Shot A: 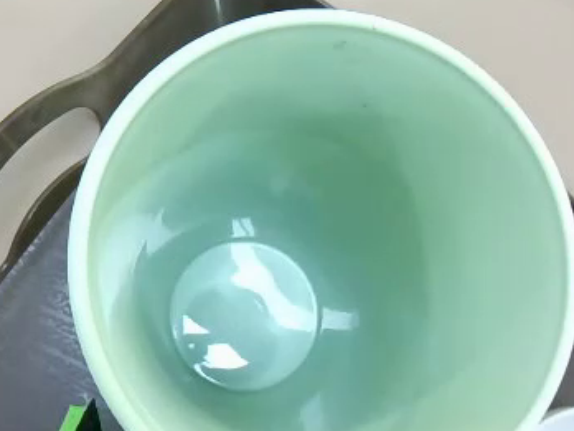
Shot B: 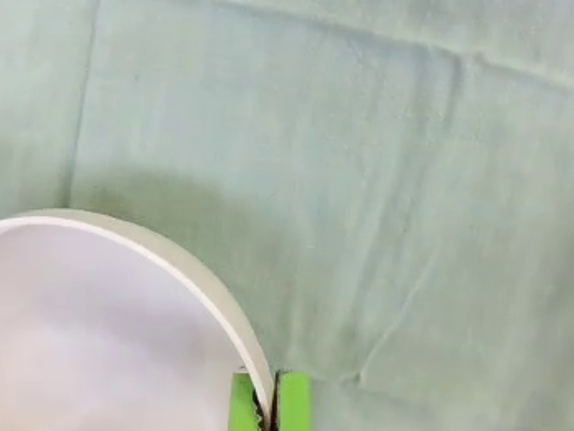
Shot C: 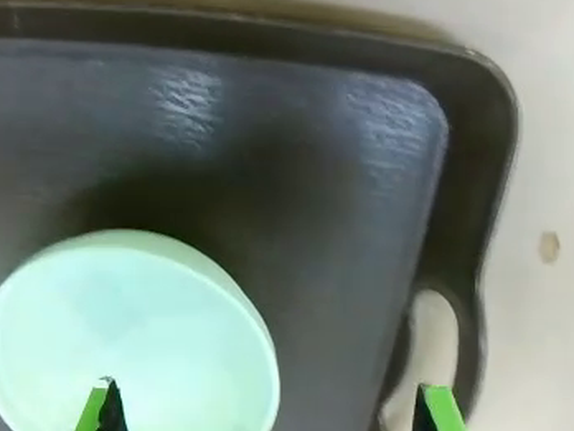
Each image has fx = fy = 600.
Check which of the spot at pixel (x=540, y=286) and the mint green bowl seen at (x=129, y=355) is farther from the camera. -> spot at pixel (x=540, y=286)
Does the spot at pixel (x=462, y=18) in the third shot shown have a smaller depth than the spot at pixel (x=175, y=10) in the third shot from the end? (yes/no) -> Yes
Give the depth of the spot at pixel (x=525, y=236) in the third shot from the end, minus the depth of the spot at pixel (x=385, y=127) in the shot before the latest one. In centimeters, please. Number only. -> -5.4
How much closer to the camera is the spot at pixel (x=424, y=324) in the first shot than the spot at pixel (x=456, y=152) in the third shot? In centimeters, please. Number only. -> 8.3
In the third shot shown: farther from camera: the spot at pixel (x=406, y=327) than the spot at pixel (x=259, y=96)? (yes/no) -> Yes
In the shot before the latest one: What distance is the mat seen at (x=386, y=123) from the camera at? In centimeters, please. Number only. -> 16.7
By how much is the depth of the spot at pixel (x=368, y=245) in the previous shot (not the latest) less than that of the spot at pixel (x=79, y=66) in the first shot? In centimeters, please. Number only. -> 8.7
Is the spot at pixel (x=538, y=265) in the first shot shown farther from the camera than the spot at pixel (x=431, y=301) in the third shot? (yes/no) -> No
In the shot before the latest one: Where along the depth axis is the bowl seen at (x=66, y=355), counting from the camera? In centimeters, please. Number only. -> 17.7
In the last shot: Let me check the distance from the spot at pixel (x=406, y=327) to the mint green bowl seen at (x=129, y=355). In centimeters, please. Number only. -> 12.3
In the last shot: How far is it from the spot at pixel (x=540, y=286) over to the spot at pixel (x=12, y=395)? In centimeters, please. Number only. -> 23.6
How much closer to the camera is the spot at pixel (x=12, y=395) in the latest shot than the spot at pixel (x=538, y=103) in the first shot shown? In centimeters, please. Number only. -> 9.1
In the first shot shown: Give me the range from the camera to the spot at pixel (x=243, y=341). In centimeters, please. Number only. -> 22.2
